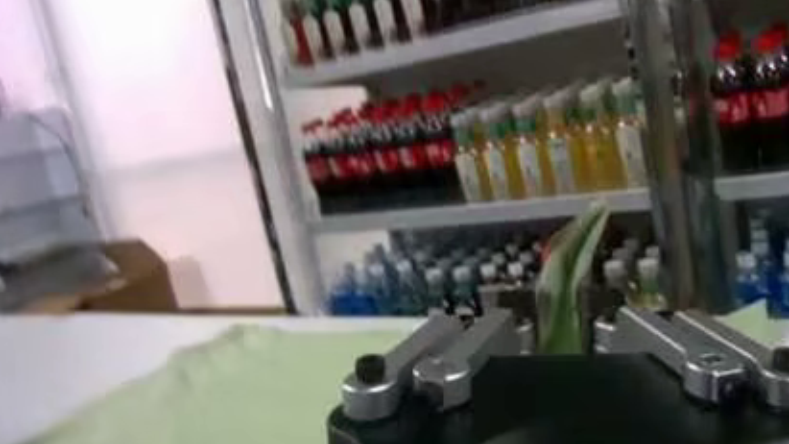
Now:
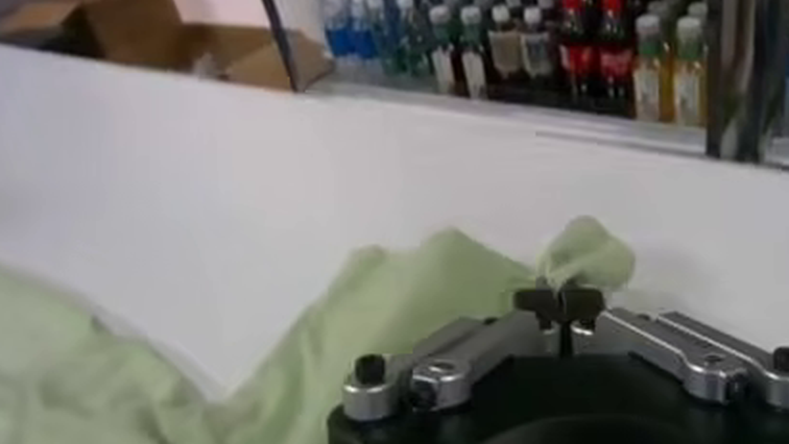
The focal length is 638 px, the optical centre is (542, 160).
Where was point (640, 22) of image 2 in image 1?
[607, 265]
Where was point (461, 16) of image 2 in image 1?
[454, 275]
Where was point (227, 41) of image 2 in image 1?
hidden
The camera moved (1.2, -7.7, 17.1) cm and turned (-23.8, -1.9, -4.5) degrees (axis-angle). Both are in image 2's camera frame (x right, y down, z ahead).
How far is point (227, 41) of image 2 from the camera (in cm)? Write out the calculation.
Match in image 1: hidden, so can't triangulate
Estimated depth ≈ 256.7 cm
